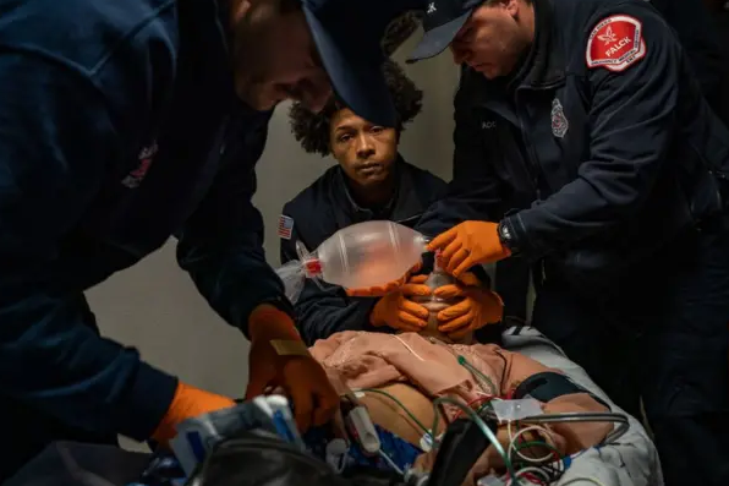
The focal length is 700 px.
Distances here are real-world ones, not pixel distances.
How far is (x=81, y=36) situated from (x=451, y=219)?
1281mm

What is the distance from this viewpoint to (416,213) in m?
1.91

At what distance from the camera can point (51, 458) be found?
0.93 m

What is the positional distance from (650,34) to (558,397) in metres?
0.76

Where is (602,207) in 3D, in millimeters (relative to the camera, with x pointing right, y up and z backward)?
(493, 73, -1447)

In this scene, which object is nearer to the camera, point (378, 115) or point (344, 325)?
point (378, 115)

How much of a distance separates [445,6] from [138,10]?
1.01 metres

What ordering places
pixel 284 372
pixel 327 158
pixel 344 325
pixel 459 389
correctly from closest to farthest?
pixel 284 372 < pixel 459 389 < pixel 344 325 < pixel 327 158

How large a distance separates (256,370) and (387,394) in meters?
0.30

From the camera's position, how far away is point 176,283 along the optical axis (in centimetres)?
204

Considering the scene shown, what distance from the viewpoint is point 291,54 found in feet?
2.56

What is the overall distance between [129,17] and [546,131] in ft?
3.74

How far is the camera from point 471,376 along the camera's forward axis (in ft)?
4.65

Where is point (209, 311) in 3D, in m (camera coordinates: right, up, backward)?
(-0.47, -0.21, -2.13)

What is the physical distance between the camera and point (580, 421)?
1209 millimetres

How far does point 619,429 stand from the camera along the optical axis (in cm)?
126

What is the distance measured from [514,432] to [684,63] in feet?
2.91

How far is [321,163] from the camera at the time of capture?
235 cm

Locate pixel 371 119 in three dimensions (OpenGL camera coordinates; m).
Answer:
(0.01, 0.14, -0.80)

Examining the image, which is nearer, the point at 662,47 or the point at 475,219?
the point at 662,47

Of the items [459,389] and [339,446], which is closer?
[339,446]

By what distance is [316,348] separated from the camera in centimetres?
160

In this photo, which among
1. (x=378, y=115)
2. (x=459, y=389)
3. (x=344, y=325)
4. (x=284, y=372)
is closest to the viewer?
(x=378, y=115)
